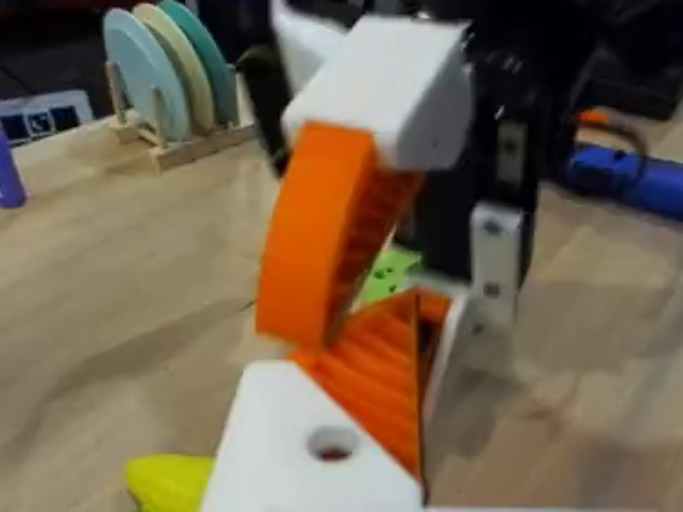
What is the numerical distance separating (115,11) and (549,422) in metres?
0.485

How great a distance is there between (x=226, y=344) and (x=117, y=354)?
6.3cm

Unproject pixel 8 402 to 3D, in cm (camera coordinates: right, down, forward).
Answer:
(-18.2, 8.1, 38.6)

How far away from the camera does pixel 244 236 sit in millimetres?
522

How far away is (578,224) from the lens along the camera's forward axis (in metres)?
0.542

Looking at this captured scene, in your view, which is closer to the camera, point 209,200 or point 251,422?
point 251,422

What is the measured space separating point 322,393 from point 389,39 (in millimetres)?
110

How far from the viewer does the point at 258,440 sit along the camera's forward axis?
0.127 m

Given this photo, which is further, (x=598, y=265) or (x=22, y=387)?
(x=598, y=265)

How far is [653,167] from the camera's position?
1.774 feet

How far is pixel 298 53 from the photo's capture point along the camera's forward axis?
1.015ft

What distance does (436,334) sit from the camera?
0.244 meters

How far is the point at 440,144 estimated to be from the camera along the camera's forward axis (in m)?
0.196

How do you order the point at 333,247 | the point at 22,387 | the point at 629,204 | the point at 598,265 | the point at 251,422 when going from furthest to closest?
the point at 629,204 > the point at 598,265 > the point at 22,387 > the point at 333,247 > the point at 251,422

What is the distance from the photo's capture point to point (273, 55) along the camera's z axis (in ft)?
1.078

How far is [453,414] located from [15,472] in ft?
0.745

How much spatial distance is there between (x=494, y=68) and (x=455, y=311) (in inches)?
3.65

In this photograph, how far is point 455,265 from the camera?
26.8cm

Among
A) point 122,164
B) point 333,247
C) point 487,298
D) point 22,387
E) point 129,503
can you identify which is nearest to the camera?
point 333,247

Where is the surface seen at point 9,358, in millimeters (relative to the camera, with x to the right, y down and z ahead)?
(-194, 61, 415)

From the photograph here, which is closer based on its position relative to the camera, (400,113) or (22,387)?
(400,113)

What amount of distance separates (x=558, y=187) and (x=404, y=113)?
18.23 inches

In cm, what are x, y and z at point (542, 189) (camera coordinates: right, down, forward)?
(18.3, -6.1, 58.9)
